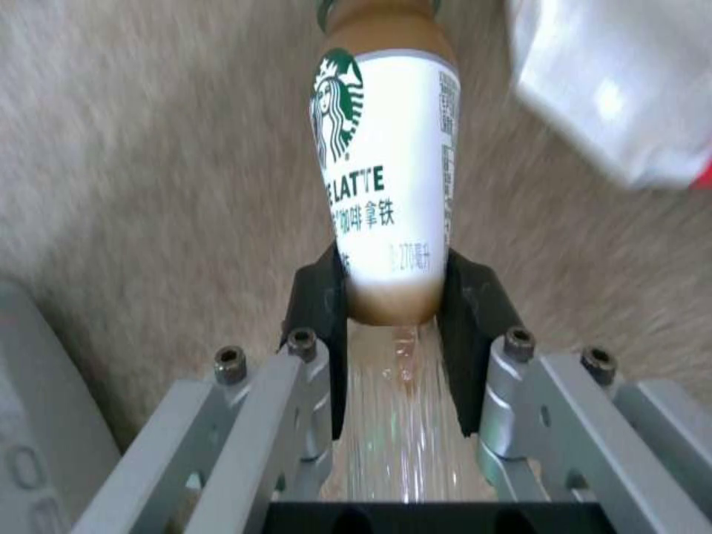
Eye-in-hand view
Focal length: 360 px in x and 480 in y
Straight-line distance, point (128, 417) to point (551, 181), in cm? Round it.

30 centimeters

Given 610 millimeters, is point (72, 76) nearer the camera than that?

yep

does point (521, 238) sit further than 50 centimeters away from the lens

nope

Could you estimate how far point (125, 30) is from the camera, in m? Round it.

0.27 meters

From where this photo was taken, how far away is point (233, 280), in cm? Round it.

23 centimeters

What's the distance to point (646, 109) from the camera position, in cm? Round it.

16 centimeters

